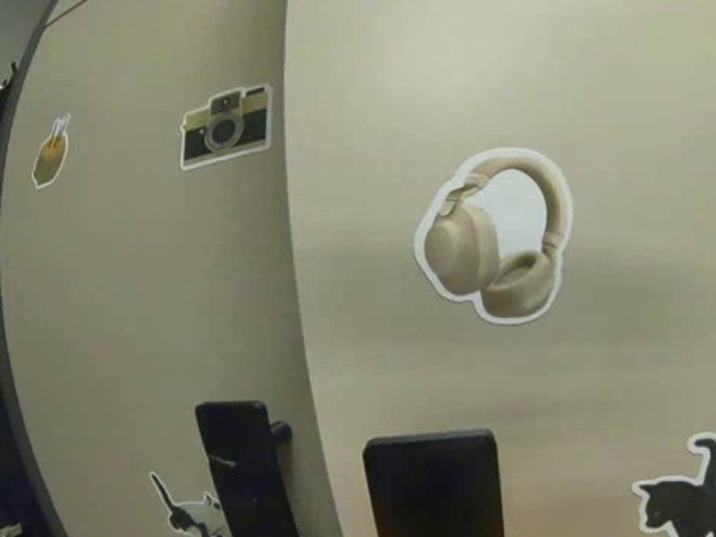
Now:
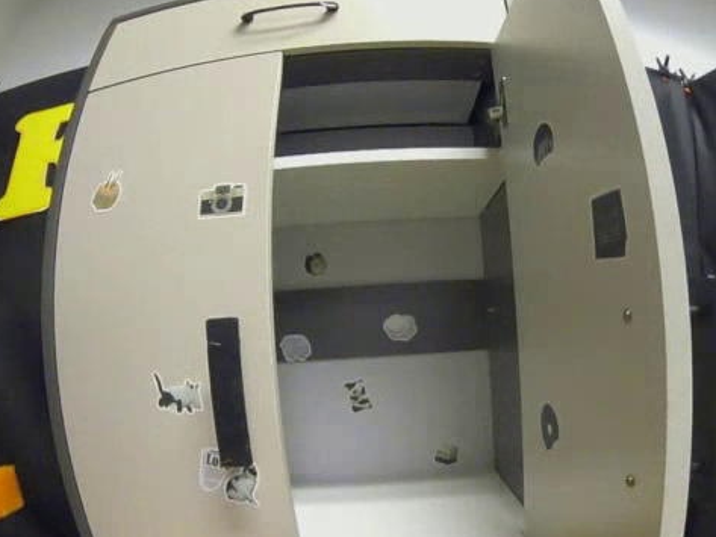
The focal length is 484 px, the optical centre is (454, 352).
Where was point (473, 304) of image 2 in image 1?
hidden
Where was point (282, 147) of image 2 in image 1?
hidden
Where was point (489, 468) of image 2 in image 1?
hidden
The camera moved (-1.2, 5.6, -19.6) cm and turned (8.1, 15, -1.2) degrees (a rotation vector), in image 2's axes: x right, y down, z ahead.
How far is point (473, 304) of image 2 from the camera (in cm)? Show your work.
Match in image 1: hidden, so can't triangulate
Depth by eye ≈ 70.5 cm
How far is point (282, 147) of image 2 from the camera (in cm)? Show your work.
Match in image 1: hidden, so can't triangulate
Depth by eye ≈ 66.6 cm
